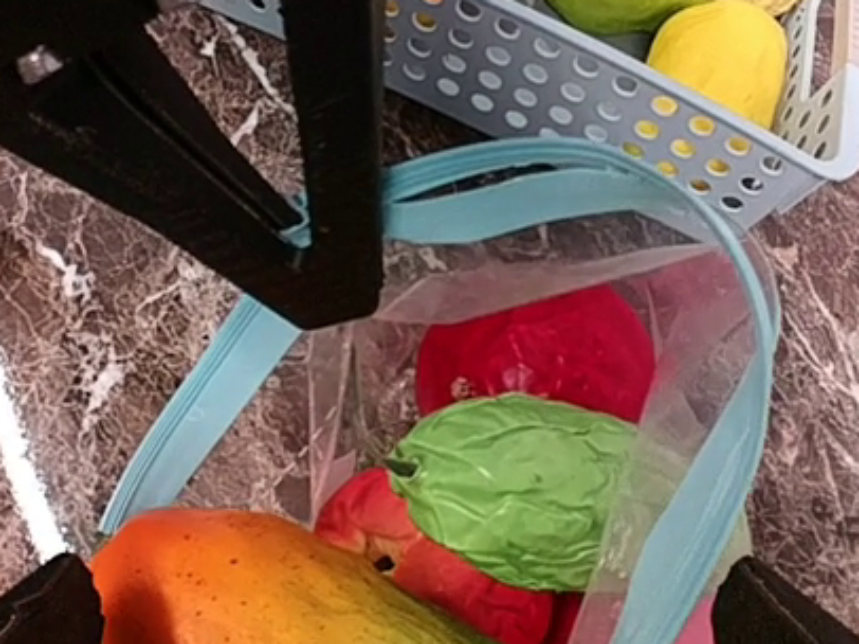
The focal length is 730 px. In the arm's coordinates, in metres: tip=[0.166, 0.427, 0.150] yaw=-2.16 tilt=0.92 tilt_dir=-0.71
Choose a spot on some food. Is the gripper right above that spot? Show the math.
Food: at (534, 486)
Going straight down, the gripper lands at: (399, 607)
Error right in the picture ≈ 0.027 m
Error up in the picture ≈ 0.021 m
Picture right, in the arm's axes = (cos(yaw), sin(yaw)) = (cos(-2.16), sin(-2.16)) = (-0.556, -0.831)
Picture up, in the arm's axes = (-sin(yaw), cos(yaw)) = (0.831, -0.556)
Move = error right · picture right + error up · picture up = 0.027 · (-0.556, -0.831) + 0.021 · (0.831, -0.556) = (0.002, -0.034) m
New position = tip + move = (0.166, 0.427) + (0.002, -0.034) = (0.168, 0.393) m
Distance to move = √(0.002² + (-0.034)²) = 0.034 m
Lined up (within 0.02 m)? 0.034 ≥ 0.02, so no
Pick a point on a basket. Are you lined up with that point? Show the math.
Basket: at (595, 94)
Going straight down, the gripper lands at: (399, 607)
Error right in the picture ≈ 0.079 m
Error up in the picture ≈ 0.160 m
Picture right, in the arm's axes = (cos(yaw), sin(yaw)) = (cos(-2.16), sin(-2.16)) = (-0.556, -0.831)
Picture up, in the arm's axes = (-sin(yaw), cos(yaw)) = (0.831, -0.556)
Move = error right · picture right + error up · picture up = 0.079 · (-0.556, -0.831) + 0.160 · (0.831, -0.556) = (0.089, -0.155) m
New position = tip + move = (0.166, 0.427) + (0.089, -0.155) = (0.255, 0.272) m
Distance to move = √(0.089² + (-0.155)²) = 0.179 m
Lined up (within 0.02 m)? 0.179 ≥ 0.02, so no
